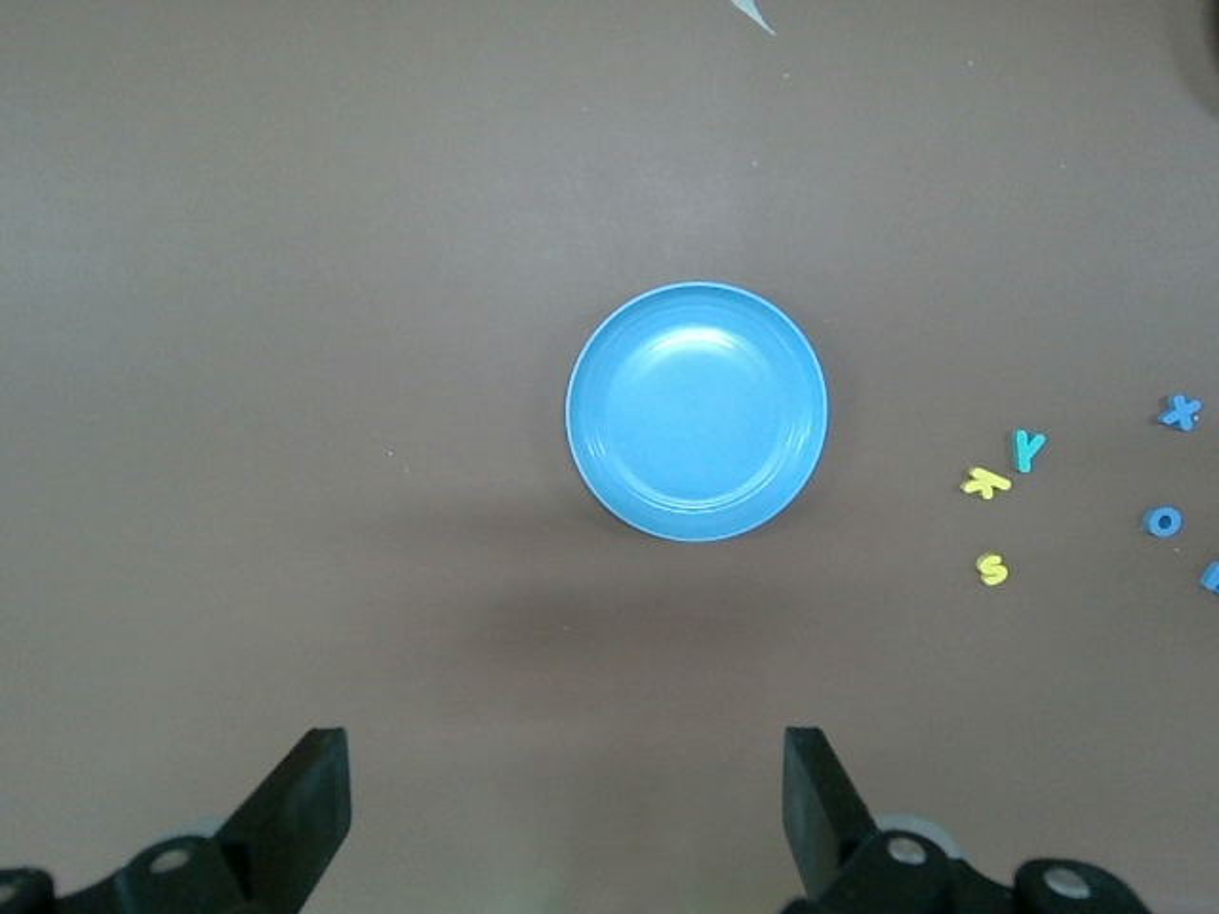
| estimated width of the blue plate located at (699, 414) | 19.9 centimetres |
| the blue plate located at (699, 414) depth value | 57.7 centimetres |
